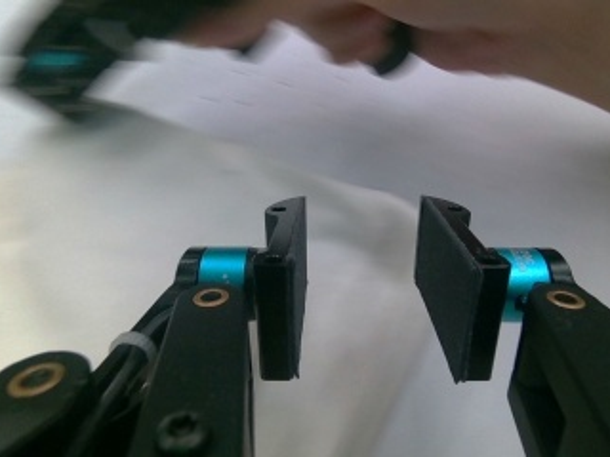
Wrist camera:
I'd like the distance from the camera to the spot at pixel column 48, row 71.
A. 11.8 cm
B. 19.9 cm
B. 19.9 cm
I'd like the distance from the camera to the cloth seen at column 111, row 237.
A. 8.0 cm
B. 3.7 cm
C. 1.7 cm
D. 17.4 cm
D. 17.4 cm
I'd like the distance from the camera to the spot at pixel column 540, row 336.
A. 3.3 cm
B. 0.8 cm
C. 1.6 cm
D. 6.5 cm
D. 6.5 cm
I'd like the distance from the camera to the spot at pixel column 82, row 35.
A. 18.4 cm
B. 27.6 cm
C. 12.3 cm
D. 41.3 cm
A. 18.4 cm
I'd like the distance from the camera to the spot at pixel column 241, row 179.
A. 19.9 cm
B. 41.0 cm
A. 19.9 cm
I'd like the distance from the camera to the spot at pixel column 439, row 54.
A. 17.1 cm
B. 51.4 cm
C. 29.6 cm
A. 17.1 cm
